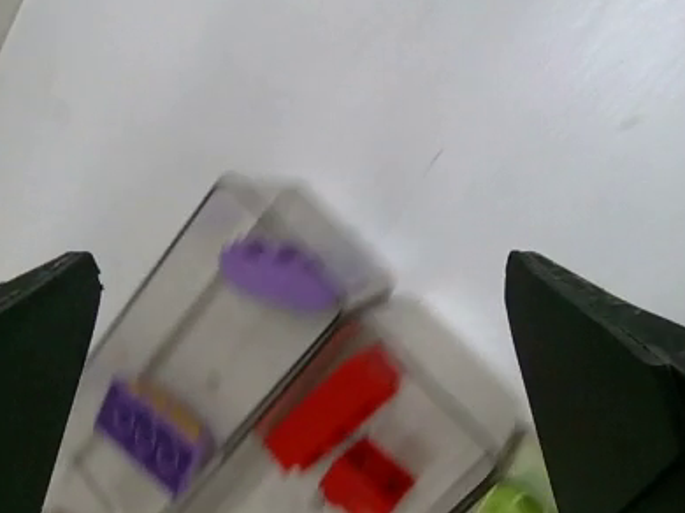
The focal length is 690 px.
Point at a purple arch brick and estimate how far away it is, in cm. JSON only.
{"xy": [276, 271], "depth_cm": 30.7}
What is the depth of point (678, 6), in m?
0.27
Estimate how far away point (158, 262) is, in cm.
37.7
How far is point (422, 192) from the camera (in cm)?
31.4
